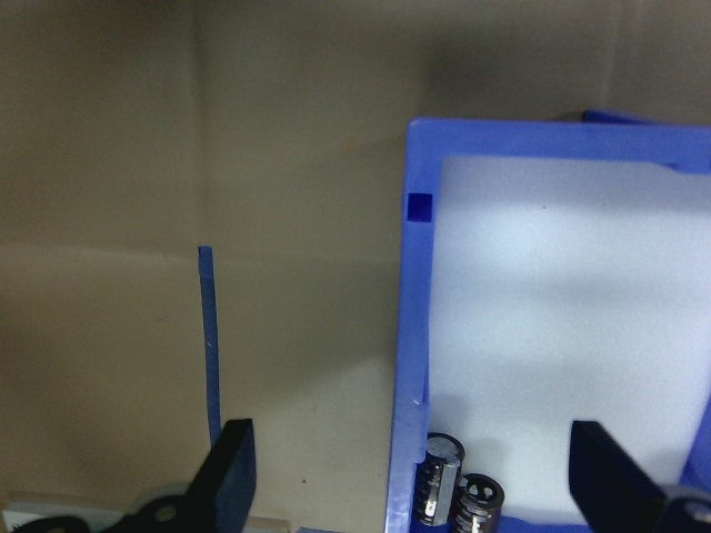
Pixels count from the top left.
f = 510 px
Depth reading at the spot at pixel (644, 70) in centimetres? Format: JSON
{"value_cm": 27.9}
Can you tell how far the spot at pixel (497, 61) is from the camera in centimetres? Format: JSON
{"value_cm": 28.6}
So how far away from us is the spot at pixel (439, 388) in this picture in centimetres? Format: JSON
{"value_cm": 35.6}
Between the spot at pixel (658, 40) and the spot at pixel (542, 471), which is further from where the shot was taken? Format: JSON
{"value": "spot at pixel (542, 471)"}
